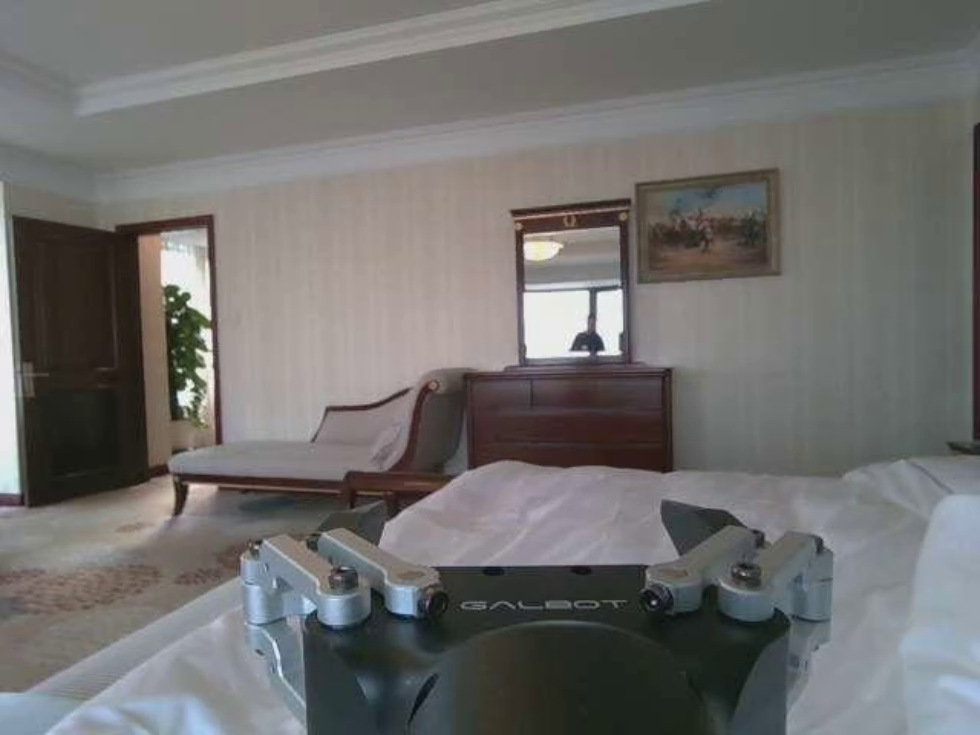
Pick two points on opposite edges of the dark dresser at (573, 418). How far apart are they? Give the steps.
True size: about 111.7 cm
Endpoints: (467, 418), (669, 418)
Size in the image = 669 - 467 = 202 px
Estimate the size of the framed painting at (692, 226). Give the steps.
True size: about 77.6 cm
Endpoints: (638, 230), (778, 222)
Size in the image = sqrt((778 - 638)^2 + (230 - 222)^2) = 140 px
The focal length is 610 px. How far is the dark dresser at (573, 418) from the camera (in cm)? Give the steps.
Depth = focal length * true size / size in the image = 610 * 111.7 / 202 = 337.3 cm
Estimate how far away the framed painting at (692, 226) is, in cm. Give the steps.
Depth = focal length * true size / size in the image = 610 * 77.6 / 140 = 338.1 cm
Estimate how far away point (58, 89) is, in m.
3.437
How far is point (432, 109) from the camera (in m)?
3.651
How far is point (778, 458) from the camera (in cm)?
348.1
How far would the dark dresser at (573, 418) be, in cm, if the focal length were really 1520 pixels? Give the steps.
Depth = focal length * true size / size in the image = 1520 * 111.7 / 202 = 840.5 cm
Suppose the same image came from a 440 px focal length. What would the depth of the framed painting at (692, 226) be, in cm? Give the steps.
Depth = focal length * true size / size in the image = 440 * 77.6 / 140 = 243.9 cm
